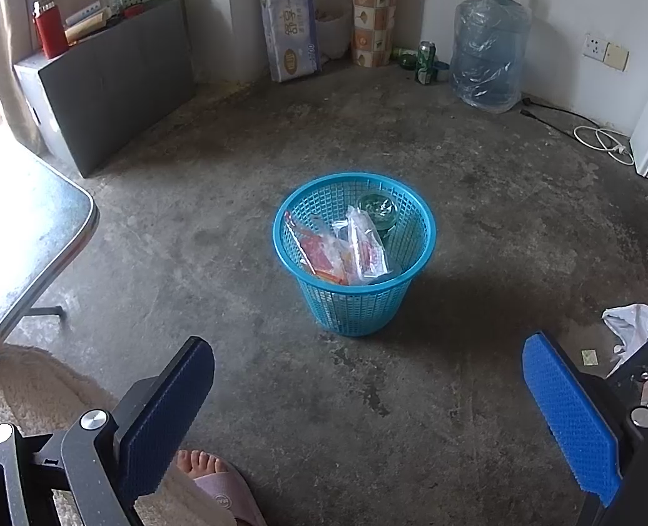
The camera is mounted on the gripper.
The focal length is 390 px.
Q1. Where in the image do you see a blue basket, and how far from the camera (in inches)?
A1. (353,307), 23.7 in

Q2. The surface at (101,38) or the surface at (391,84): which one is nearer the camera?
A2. surface at (101,38)

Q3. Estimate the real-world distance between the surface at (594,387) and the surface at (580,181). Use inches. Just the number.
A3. 46.3

